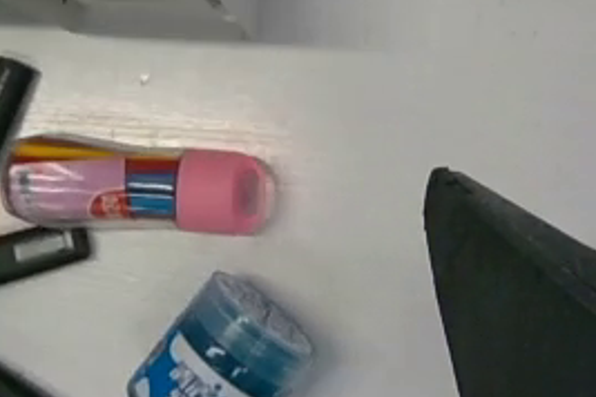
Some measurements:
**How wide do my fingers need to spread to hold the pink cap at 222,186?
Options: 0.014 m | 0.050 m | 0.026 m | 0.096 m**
0.050 m

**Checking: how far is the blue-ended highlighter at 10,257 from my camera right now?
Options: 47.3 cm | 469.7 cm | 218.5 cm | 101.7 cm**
47.3 cm

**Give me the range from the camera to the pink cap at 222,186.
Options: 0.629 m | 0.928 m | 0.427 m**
0.427 m

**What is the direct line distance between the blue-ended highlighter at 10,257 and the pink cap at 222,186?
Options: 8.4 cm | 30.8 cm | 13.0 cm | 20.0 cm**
13.0 cm

